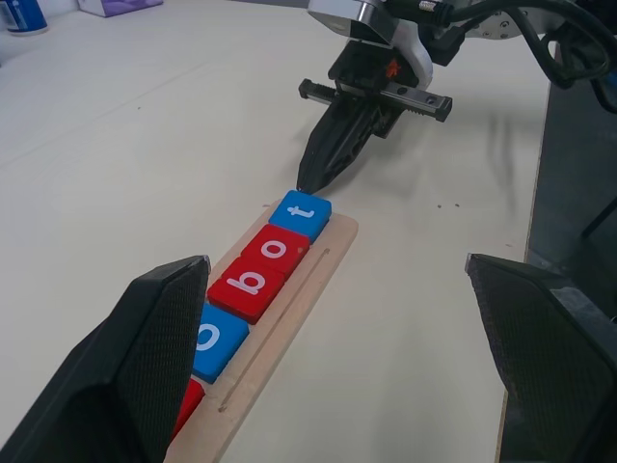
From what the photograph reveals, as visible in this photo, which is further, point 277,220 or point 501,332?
point 277,220

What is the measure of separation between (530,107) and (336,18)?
25.9cm

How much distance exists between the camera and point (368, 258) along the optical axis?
231 millimetres

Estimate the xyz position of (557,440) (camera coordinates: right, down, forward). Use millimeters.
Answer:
(43, 37, 68)

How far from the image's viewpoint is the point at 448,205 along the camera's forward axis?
0.267 meters

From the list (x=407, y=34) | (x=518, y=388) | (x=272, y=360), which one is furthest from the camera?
(x=407, y=34)

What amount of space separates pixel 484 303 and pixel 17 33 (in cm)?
86.1

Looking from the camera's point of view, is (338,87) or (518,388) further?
(338,87)

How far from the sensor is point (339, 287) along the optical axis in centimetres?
21.6

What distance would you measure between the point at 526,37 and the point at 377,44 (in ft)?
0.306

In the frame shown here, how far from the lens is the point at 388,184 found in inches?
11.16

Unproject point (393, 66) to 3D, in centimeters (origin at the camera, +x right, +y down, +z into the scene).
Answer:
(5.3, -11.1, 25.4)

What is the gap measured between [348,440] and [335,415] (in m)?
0.012

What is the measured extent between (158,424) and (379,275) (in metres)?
0.167

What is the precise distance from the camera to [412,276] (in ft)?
0.727

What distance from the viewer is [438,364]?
0.179 metres

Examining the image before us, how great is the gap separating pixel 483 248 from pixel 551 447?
0.181 metres

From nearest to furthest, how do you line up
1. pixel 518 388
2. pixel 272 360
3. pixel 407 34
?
pixel 518 388
pixel 272 360
pixel 407 34

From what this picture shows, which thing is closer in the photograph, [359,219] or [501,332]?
[501,332]

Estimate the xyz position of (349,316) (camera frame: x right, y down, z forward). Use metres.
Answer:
(0.019, 0.044, 0.202)

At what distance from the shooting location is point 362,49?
25.8cm

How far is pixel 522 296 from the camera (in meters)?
0.078

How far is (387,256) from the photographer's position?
233 mm
